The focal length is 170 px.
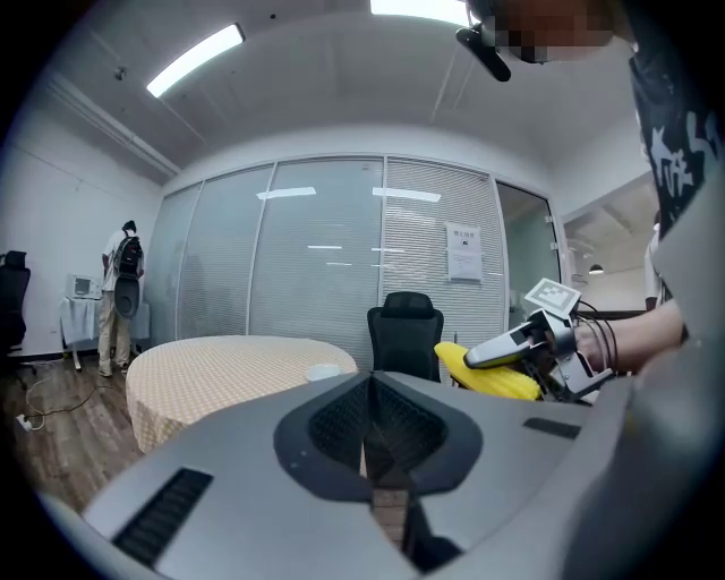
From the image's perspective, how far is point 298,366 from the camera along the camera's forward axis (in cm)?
65.9

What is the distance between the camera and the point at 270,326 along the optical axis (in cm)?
126.9

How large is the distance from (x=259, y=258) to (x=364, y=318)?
101.1 centimetres

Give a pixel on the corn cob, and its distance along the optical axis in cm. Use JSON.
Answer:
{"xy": [492, 374], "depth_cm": 16.1}

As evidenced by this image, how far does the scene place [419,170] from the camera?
4.450 feet

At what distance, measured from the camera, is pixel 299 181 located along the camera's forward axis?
1368 millimetres

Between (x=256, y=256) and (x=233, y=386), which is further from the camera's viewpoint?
(x=256, y=256)

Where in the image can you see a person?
[110,327]

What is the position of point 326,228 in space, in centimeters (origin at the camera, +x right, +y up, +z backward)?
(-30.9, 50.0, -132.3)

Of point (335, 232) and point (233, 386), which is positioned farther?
point (335, 232)

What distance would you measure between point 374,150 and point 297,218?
99.0 cm

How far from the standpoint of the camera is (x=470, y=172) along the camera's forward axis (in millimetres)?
1355

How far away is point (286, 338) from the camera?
3.643ft

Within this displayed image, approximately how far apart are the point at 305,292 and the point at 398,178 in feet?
4.157

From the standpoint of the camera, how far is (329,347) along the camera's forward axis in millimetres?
1001

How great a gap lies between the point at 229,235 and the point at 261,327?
945 millimetres

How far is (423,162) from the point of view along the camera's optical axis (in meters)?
1.360

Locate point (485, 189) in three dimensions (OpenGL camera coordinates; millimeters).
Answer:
(1182, 987, -1338)

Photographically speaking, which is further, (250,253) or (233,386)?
(250,253)
